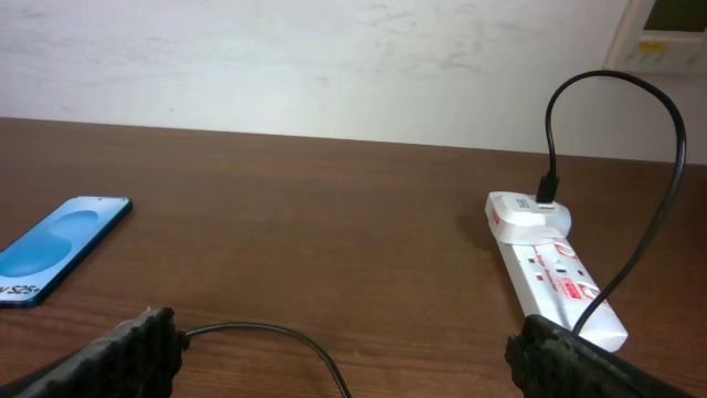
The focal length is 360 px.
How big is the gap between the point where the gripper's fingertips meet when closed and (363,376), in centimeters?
18.5

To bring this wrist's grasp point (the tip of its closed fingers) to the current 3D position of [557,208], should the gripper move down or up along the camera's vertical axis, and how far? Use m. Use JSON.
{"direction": "up", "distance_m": 0.025}

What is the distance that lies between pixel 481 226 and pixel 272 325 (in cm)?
26.1

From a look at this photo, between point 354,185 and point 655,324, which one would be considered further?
point 354,185

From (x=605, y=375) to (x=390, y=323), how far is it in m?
0.243

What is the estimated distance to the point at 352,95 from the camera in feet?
1.926

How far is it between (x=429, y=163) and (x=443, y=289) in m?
0.272

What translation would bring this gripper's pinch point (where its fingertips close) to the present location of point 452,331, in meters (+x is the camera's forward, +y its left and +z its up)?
(0.195, -0.083, -0.073)

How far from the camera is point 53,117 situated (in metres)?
0.644

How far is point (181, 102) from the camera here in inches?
24.15

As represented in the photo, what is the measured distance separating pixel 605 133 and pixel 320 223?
0.510 metres

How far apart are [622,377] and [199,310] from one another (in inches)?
11.86

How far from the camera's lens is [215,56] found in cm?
56.9

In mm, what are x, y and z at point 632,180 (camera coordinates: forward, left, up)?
(538, -427, 26)

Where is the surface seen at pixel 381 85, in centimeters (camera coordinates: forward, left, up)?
(57.5, -5.0, 18.0)

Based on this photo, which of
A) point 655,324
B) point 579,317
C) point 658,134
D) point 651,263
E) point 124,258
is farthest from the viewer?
point 658,134

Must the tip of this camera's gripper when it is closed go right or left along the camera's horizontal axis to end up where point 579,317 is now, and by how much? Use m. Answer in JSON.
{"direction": "right", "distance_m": 0.169}

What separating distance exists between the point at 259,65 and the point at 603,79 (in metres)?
0.537

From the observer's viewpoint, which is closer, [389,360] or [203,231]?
[389,360]

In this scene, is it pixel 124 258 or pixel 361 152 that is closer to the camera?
pixel 124 258

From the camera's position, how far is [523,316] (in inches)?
12.00

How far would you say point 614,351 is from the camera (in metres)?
0.269

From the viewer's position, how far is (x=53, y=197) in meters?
0.435

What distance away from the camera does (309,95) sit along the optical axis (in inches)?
23.31

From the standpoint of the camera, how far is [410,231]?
403 mm

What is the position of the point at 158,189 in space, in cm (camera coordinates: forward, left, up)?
(46.0, 24.8, 1.1)

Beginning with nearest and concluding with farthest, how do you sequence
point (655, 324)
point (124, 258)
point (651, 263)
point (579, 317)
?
point (579, 317) → point (655, 324) → point (124, 258) → point (651, 263)
